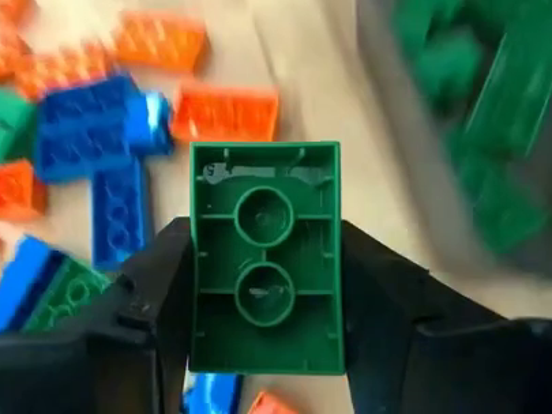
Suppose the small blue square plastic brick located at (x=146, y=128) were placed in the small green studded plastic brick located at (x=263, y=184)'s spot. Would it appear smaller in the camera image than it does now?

No.

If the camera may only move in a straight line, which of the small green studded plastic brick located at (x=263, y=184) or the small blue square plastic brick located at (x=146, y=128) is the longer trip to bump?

The small blue square plastic brick.

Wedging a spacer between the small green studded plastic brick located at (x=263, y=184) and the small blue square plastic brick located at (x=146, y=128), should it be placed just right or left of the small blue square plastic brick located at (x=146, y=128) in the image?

Right.

